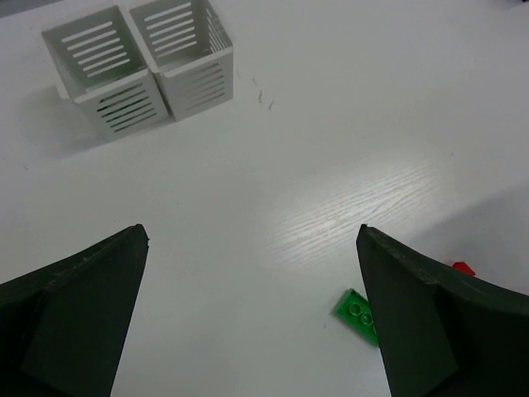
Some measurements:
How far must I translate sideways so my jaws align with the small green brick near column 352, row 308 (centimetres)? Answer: 10.0 right
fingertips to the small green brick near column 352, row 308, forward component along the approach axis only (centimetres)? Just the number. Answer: 7.6
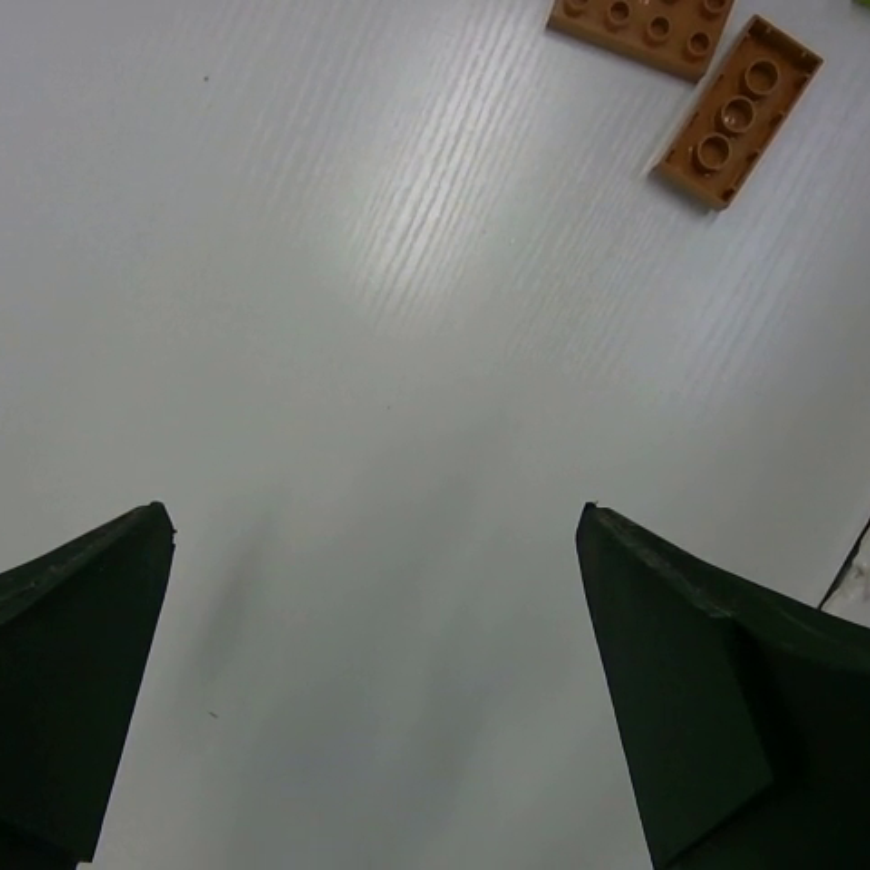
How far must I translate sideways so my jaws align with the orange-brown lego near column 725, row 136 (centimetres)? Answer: 13.1 right
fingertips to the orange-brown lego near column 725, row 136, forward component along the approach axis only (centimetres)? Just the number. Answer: 17.7
